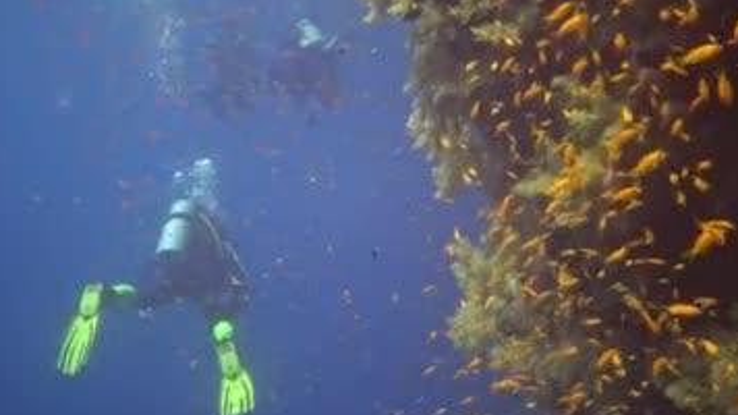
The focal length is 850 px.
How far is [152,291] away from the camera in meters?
12.5

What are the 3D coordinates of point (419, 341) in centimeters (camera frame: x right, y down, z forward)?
(266, 702, 4480)

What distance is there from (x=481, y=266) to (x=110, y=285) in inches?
246

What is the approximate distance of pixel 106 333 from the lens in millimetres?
68287

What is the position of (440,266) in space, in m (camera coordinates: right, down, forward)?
(3.55, 2.94, 42.40)

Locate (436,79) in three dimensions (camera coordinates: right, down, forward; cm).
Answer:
(56, -106, 699)

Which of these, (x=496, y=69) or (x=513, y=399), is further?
(x=513, y=399)

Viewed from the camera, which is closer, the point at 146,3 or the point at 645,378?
the point at 645,378

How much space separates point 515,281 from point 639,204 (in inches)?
66.8

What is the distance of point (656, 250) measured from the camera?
5.32 metres

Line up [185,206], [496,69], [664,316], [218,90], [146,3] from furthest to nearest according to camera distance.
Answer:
[146,3] > [218,90] > [185,206] > [496,69] > [664,316]

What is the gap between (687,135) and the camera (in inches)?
191

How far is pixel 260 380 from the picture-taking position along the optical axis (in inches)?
2239

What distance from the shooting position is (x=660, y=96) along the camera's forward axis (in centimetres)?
494

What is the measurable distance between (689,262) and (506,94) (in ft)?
6.51

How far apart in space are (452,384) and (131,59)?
3299 centimetres

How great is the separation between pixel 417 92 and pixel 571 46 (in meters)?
2.16

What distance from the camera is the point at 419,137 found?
7656 mm

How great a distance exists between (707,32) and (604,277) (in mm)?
1669

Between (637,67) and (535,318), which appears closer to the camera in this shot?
(637,67)

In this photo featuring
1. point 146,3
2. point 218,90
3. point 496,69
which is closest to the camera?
point 496,69

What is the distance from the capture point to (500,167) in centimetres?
701

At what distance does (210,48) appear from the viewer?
23356mm
